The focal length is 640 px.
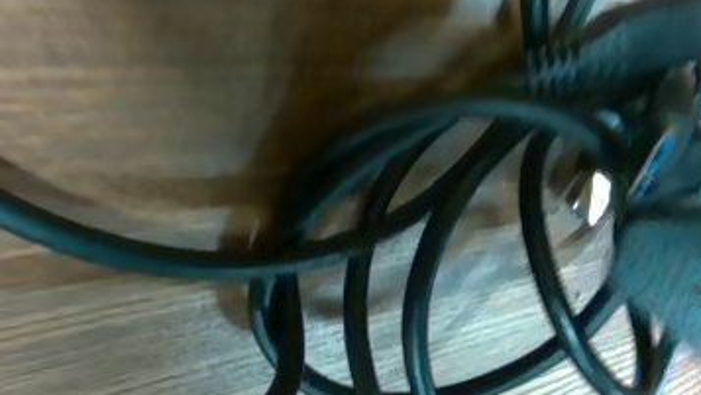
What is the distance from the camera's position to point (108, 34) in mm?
103

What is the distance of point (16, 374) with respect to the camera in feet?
0.379

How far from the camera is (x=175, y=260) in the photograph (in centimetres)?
11.8

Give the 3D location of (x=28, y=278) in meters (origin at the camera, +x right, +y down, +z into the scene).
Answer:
(-0.056, 0.014, 0.110)

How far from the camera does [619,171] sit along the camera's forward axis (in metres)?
0.129

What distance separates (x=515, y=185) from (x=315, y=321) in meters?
0.067

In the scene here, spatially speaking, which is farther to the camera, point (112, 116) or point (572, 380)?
point (572, 380)

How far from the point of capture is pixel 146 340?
0.129 meters

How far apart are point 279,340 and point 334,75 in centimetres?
5.8

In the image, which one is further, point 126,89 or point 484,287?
point 484,287

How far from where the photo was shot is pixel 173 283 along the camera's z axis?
5.00 inches

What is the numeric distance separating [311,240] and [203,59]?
4.6 cm

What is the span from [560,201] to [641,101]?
57 mm

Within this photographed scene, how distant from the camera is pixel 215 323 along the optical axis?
5.37 inches

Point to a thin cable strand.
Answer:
[273,331]

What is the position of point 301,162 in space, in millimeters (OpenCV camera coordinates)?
(-10, -7, 133)

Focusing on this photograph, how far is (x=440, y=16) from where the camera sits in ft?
0.455

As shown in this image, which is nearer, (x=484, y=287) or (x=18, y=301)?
(x=18, y=301)
